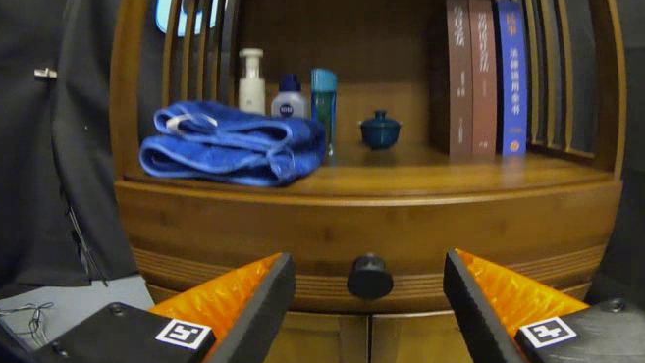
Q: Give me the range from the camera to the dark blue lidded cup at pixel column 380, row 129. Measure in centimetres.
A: 48.6 centimetres.
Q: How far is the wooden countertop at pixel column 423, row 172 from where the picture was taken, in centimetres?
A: 34.8 centimetres.
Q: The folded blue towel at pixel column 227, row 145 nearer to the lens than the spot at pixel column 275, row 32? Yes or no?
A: Yes.
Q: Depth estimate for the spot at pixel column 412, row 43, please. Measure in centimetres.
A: 54.6 centimetres.
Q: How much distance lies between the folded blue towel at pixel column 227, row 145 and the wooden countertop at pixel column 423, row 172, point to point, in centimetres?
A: 21.3 centimetres.
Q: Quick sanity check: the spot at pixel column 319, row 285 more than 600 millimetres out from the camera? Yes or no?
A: No.
